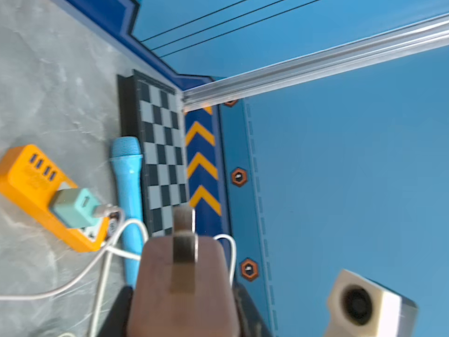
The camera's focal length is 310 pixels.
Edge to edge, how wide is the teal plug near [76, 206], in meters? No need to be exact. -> 0.05 meters
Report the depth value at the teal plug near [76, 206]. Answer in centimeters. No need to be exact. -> 34 centimeters
